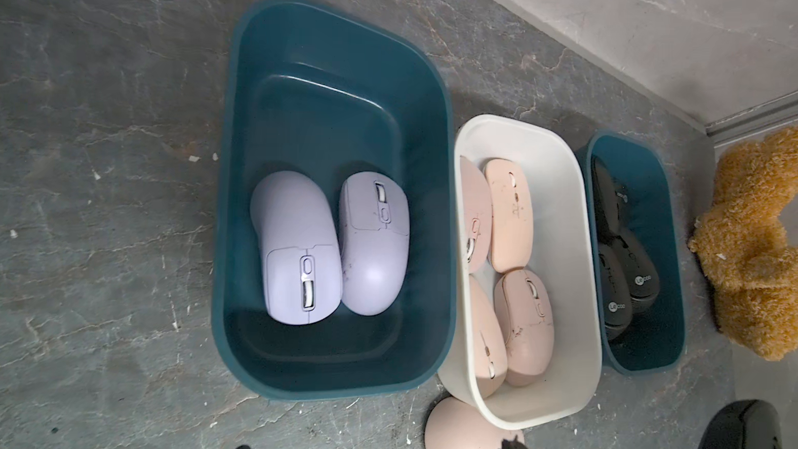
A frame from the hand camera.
(1) Which has the lower depth value, the mouse located at (290, 206) or the teal plastic box located at (338, 99)?
Solution: The mouse.
(2) What's the mouse located at (290, 206)'s width? (in millimeters)
Solution: 54 millimetres.
(3) In the real world, how long is the mouse located at (290, 206)? (in millimeters)
Solution: 107 millimetres.
(4) Could you work out the distance between the teal plastic box located at (338, 99) and the mouse located at (290, 206)? (in millimeters)
Solution: 116 millimetres.
